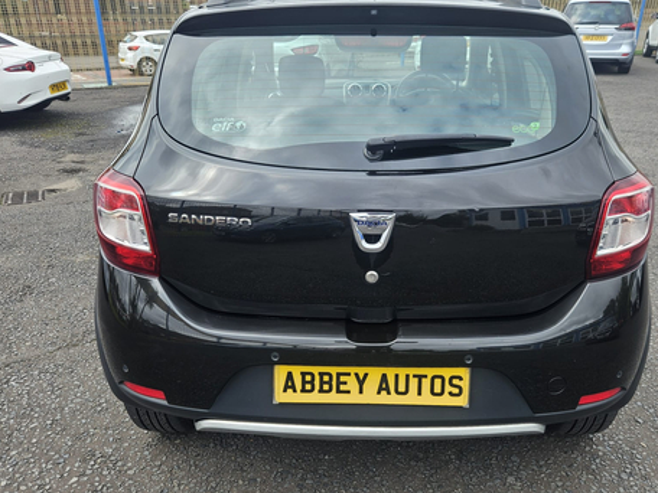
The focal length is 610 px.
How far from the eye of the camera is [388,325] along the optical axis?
188cm

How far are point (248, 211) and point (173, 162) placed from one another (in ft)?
1.03

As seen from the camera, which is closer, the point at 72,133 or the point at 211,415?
the point at 211,415

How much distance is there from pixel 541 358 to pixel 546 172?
0.56 metres

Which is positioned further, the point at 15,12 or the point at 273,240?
the point at 15,12

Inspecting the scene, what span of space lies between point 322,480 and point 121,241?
1.12 meters

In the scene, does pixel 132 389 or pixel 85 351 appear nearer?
pixel 132 389

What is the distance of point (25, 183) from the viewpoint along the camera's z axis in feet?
21.1

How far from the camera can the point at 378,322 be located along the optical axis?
188 cm

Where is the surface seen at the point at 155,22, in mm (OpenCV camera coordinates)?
(-4475, -5786, 16301)

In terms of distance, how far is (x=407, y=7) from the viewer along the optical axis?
2.07 m

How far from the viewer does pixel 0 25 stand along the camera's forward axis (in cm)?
1547

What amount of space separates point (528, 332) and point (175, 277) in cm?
110

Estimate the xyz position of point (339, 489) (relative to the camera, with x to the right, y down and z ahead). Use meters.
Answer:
(0.04, 0.89, 2.22)

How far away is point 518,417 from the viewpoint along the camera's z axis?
1.88 m

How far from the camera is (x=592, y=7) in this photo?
1538cm

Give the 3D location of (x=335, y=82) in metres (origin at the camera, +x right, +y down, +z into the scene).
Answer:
(0.02, -0.54, 2.03)

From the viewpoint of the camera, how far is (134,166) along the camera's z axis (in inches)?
78.5

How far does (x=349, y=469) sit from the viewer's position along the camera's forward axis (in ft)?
7.62

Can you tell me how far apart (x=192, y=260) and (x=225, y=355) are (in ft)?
1.00

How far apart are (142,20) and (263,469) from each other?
52.0 ft

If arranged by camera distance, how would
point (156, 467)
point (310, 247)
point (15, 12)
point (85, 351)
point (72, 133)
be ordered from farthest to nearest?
point (15, 12) > point (72, 133) > point (85, 351) > point (156, 467) > point (310, 247)

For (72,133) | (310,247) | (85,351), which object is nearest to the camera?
(310,247)
